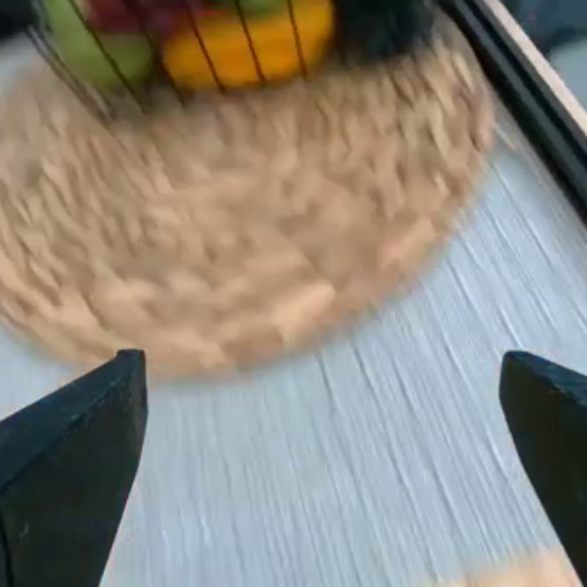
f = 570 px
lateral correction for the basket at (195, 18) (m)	left by 0.060
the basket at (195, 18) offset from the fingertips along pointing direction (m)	0.266
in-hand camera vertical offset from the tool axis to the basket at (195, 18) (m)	up by 0.079
